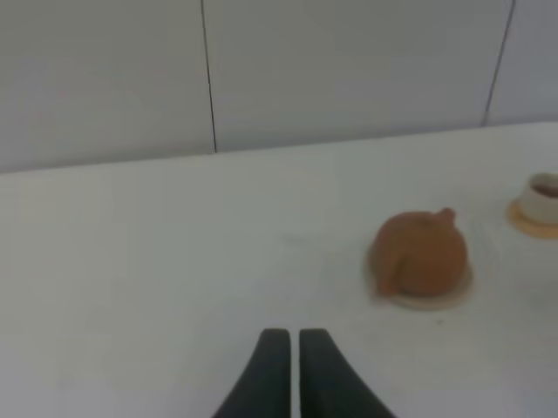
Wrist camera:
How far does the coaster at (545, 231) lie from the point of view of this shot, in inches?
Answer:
About 23.7 inches.
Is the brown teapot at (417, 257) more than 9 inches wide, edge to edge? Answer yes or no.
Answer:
no
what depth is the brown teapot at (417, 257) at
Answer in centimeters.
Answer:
Depth: 50.5 centimeters.
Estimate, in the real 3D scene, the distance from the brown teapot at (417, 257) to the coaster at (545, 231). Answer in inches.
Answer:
Straight line: 7.6 inches.
